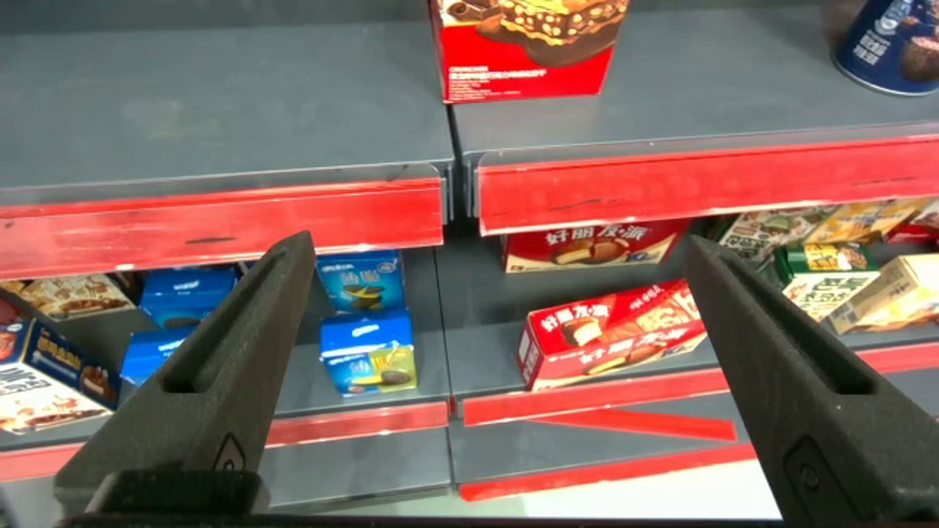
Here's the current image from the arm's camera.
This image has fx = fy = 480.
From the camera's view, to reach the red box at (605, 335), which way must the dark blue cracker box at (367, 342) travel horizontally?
right
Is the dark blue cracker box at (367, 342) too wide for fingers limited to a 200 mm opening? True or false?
false
